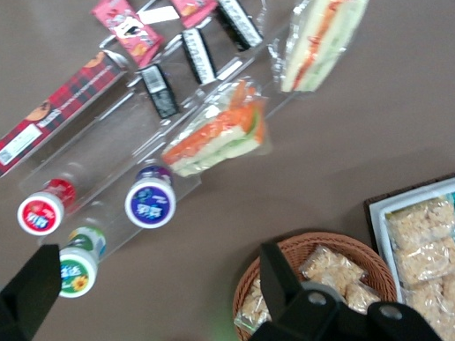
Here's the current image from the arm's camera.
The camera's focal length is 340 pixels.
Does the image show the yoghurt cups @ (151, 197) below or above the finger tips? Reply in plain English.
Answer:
The yoghurt cups @ (151, 197) appears above the finger tips in the image.
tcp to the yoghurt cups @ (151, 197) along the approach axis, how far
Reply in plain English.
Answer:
The gripper's remaining advance to be level with the yoghurt cups @ (151, 197) is 21.7 centimeters.
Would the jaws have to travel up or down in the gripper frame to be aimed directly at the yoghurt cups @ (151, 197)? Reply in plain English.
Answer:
To aim directly at the yoghurt cups @ (151, 197), the end effector must shift, in its own frame, down.
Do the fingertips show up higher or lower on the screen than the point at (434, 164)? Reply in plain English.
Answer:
In the frame, the fingertips appear lower than the point at (434, 164).
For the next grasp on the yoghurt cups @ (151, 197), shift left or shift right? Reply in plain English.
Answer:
The yoghurt cups @ (151, 197) is positioned to the gripper's left.
